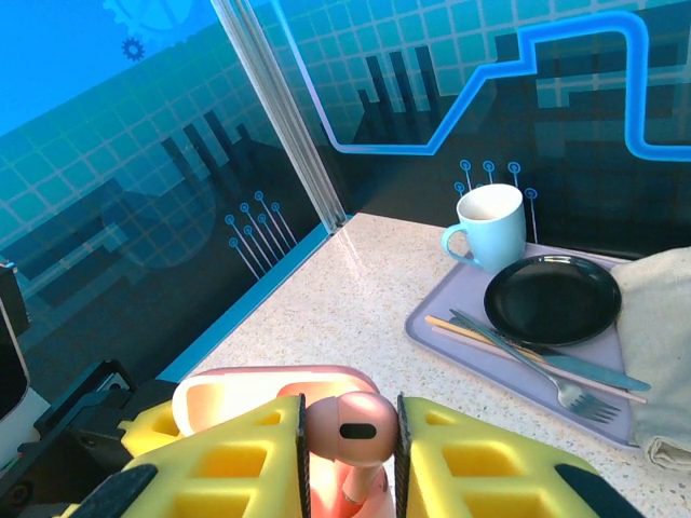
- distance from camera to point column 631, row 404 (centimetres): 39.4
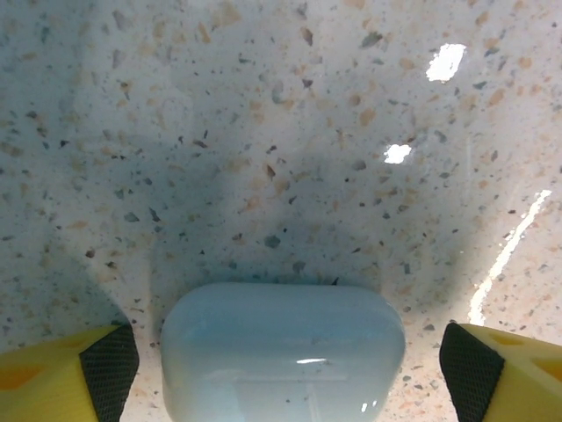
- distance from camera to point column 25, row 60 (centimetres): 6.5
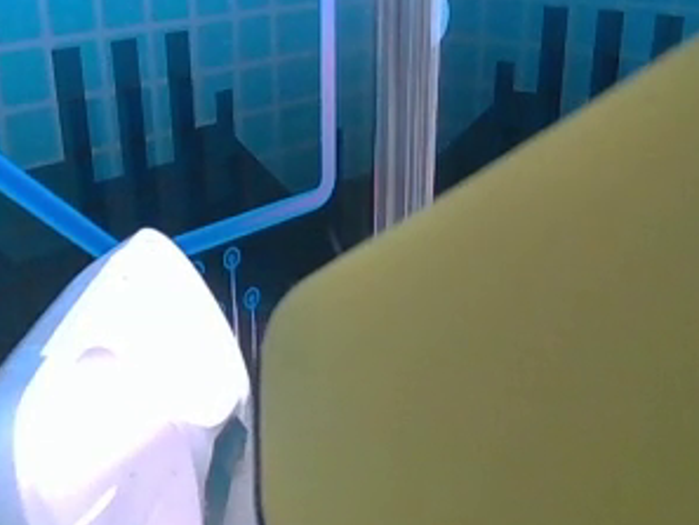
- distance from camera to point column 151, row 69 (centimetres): 59.3
